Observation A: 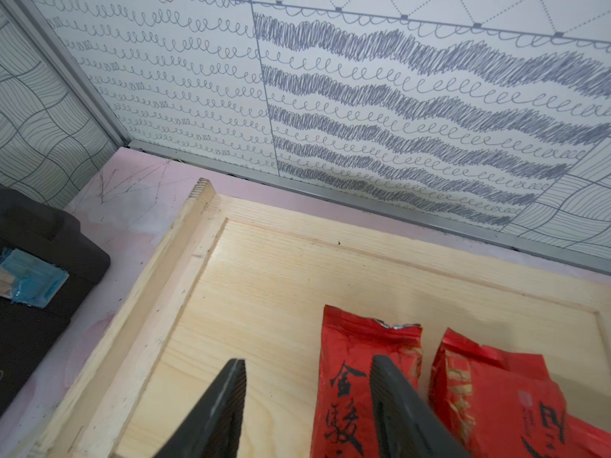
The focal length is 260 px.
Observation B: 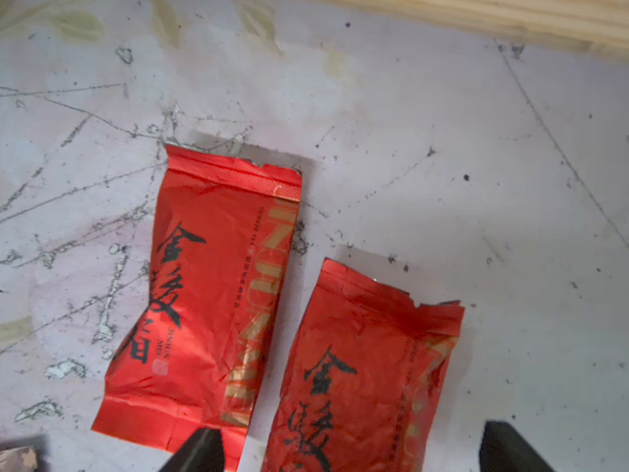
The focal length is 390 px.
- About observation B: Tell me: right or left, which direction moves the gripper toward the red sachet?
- Left
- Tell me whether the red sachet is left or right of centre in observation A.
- Right
